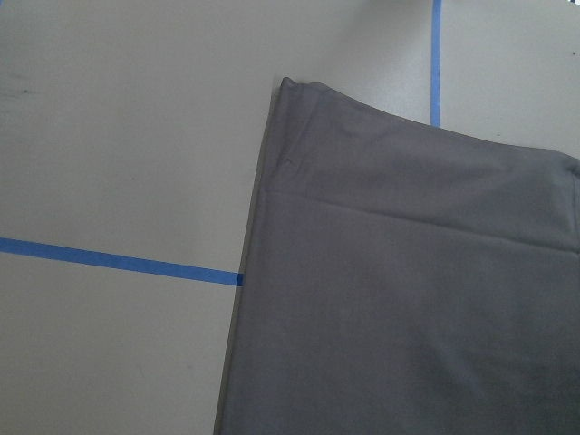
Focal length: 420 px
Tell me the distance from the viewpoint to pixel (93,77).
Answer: Approx. 341 mm.
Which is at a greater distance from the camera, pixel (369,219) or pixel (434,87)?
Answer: Pixel (434,87).
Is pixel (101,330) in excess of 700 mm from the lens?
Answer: No.
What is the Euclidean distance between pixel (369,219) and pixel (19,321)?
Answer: Approx. 275 mm.
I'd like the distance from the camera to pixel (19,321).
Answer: Approx. 285 mm.
